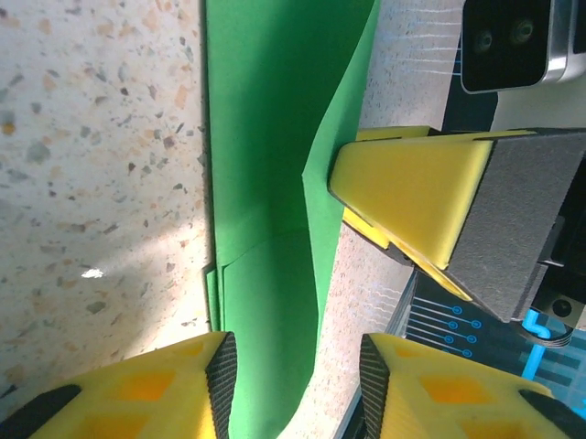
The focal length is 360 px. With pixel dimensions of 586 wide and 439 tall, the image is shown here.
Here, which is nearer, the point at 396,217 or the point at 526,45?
the point at 396,217

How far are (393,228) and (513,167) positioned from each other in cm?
3.4

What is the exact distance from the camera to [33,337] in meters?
0.07

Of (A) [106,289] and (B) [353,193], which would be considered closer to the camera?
(A) [106,289]

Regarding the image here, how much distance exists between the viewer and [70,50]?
0.06 m

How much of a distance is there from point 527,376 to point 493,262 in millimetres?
715

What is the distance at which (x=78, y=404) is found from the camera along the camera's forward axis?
0.187ft

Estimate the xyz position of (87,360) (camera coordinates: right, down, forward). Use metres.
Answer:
(-0.046, 0.032, 0.079)

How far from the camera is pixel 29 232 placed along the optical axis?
0.06 meters

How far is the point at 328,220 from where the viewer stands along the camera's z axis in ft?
0.37

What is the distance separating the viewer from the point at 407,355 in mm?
75

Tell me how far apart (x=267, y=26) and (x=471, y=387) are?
0.335 feet

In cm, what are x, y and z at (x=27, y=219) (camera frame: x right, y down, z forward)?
(-4.6, 0.0, 6.2)

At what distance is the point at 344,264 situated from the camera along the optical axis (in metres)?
0.24

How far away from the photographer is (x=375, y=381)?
0.08 meters

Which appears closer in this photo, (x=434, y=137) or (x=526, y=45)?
(x=434, y=137)

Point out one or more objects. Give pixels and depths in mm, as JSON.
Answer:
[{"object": "paper", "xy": [261, 183], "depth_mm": 116}]

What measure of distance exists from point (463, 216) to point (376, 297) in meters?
0.30
